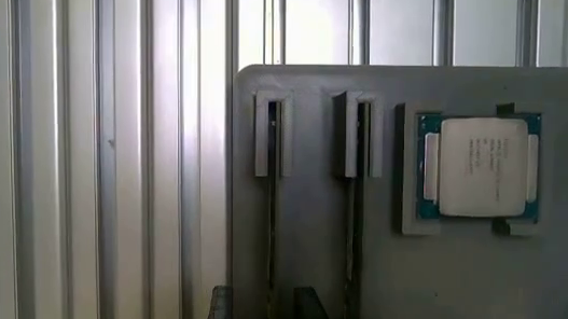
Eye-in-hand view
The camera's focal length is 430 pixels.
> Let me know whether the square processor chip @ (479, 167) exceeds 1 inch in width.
Yes
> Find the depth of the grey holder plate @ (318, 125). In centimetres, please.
19.1 centimetres
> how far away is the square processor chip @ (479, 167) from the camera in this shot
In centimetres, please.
17.8 centimetres
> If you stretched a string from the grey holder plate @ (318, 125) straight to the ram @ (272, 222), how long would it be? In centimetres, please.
4.9 centimetres
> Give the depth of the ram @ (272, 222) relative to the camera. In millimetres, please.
193 millimetres
